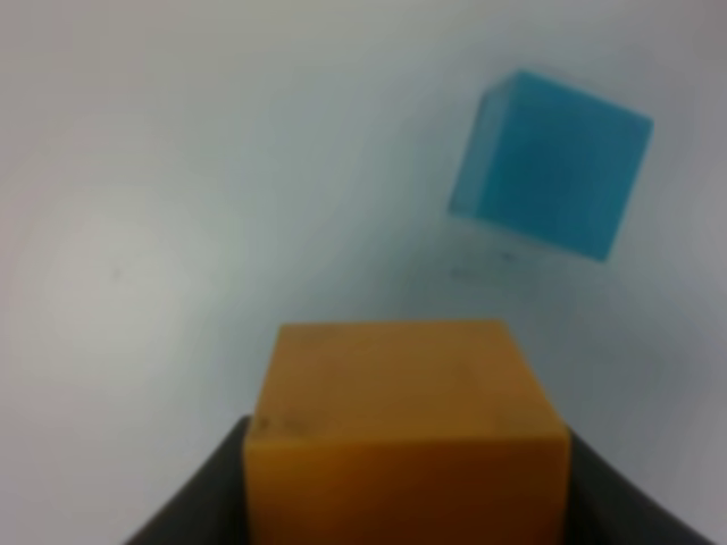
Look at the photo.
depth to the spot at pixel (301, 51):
222 millimeters
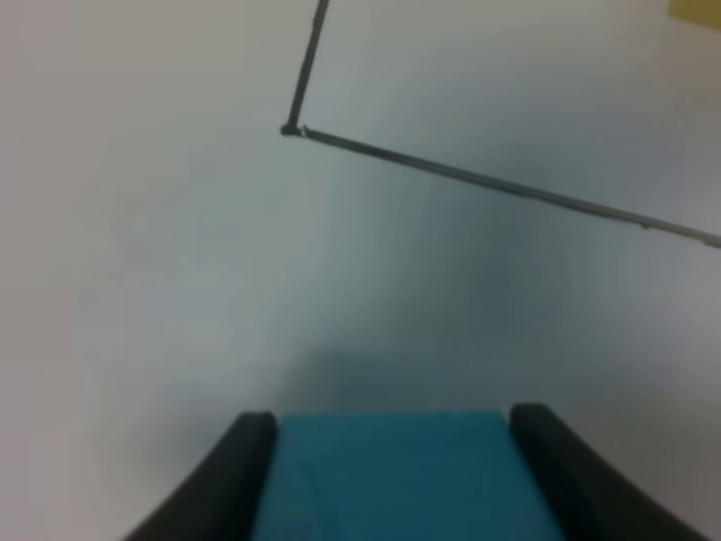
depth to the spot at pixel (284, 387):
174 millimeters
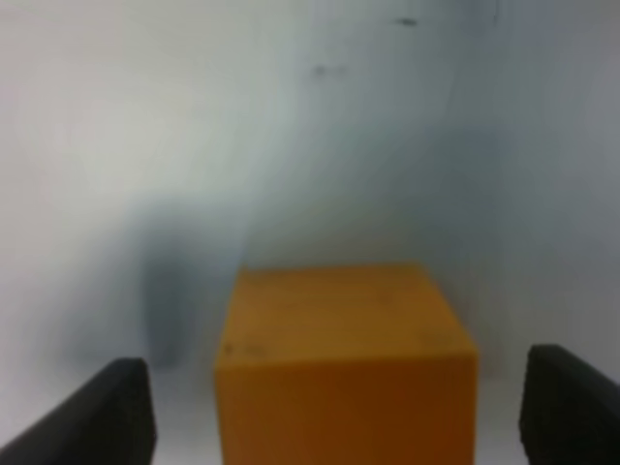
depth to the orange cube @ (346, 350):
90 millimeters
